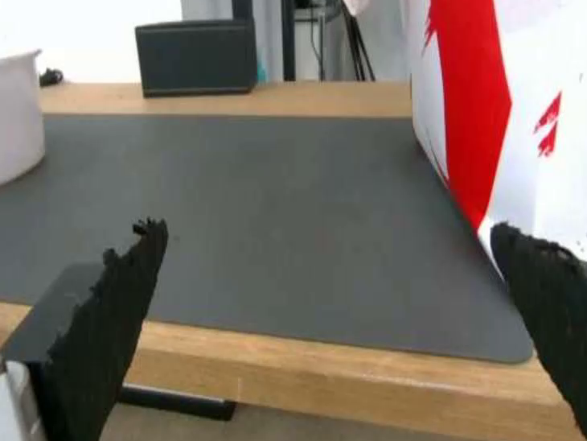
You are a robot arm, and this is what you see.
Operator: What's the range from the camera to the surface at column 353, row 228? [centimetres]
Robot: Around 29.5cm
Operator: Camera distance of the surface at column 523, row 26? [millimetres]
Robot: Around 186mm
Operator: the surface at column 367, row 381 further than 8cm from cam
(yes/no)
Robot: Yes
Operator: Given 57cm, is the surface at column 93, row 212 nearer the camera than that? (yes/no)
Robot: Yes
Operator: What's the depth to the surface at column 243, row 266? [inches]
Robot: Around 10.3in
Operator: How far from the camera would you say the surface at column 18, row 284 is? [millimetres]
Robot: Around 262mm
